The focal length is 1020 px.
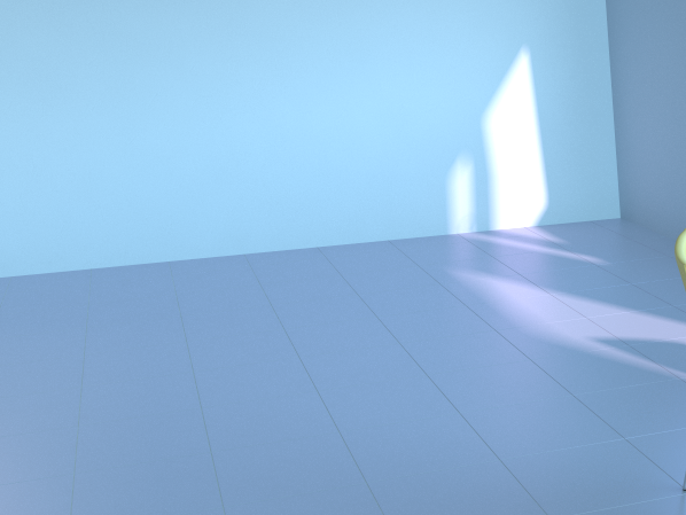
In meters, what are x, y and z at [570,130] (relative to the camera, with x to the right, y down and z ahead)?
(1.27, -0.71, 5.61)

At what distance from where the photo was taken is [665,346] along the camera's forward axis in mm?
3674

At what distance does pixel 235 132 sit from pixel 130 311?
1201mm

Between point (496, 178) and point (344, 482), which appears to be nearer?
point (344, 482)

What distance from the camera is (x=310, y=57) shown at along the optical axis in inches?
207

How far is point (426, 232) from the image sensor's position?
555 centimetres

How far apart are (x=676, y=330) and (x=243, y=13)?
270 centimetres

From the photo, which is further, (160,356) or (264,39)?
(264,39)

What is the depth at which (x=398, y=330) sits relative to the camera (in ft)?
13.3

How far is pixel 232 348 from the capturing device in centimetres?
397

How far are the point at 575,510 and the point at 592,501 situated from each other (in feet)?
0.22

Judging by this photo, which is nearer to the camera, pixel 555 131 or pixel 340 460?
pixel 340 460

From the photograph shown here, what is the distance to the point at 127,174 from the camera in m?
5.22

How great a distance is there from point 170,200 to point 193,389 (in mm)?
1901

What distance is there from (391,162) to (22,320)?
2042 mm

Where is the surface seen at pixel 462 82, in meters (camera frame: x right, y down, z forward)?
(0.65, -0.95, 5.45)

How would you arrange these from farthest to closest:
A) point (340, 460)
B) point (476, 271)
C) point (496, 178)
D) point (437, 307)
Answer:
point (496, 178), point (476, 271), point (437, 307), point (340, 460)

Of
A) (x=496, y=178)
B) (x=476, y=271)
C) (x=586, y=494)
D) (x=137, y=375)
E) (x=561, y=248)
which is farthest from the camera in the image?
(x=496, y=178)

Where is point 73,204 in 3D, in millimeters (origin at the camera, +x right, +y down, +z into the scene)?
(-1357, -270, 5215)

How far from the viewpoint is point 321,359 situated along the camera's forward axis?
12.4ft

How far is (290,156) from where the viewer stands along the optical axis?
5334 mm

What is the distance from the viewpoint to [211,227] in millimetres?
5356

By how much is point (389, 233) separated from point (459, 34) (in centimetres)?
114
